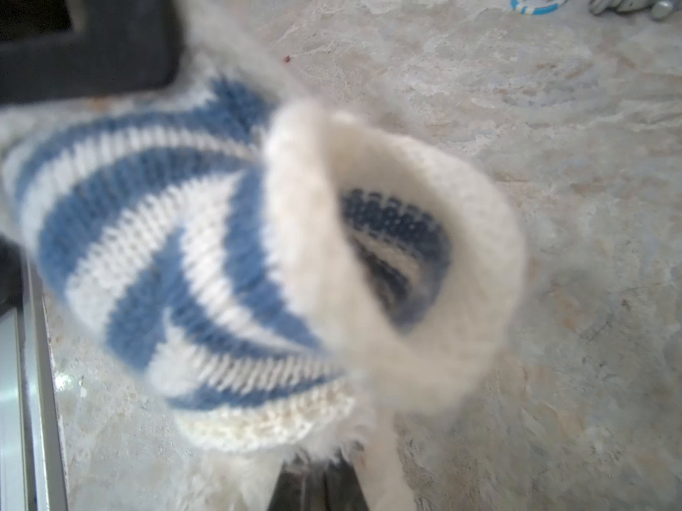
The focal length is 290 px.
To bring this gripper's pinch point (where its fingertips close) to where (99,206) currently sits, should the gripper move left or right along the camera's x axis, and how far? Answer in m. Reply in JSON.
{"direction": "left", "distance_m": 0.030}

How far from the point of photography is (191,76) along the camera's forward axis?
50mm

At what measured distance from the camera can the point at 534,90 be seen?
23.0 centimetres

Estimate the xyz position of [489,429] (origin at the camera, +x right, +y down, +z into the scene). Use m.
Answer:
(0.075, 0.083, 0.151)

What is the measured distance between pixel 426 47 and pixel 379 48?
0.041m

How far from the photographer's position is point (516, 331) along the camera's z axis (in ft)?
0.549

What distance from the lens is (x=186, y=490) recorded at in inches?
6.18

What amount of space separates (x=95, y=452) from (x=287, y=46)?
0.372 metres

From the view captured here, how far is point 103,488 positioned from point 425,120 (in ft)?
1.091

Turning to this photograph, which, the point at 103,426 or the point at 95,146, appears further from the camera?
the point at 103,426

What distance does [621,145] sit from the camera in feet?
0.662

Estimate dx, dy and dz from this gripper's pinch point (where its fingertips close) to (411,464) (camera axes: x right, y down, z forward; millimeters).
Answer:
(47, 46, 59)

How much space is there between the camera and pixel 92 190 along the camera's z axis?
0.045 m

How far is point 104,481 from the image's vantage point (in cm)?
16.6

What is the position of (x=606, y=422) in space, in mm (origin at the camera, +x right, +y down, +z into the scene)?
(124, 74, 146)

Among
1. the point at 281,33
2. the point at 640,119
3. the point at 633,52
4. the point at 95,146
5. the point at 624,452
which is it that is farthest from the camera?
the point at 281,33

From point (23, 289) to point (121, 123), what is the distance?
1.085 feet

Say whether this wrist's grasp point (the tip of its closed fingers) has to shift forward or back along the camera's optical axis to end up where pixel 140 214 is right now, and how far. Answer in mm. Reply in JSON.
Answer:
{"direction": "back", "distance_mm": 44}

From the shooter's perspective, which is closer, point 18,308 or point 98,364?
point 98,364

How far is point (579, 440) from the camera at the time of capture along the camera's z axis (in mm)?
145

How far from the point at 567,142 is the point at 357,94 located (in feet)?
0.508

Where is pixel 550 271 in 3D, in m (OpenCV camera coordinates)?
(0.117, 0.009, 0.177)

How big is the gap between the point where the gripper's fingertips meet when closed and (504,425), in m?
0.114

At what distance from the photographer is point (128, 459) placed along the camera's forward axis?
16.9 centimetres

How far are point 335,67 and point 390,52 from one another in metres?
0.049

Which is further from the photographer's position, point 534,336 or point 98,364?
point 98,364

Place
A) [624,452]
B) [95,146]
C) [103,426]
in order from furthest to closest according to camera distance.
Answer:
1. [103,426]
2. [624,452]
3. [95,146]
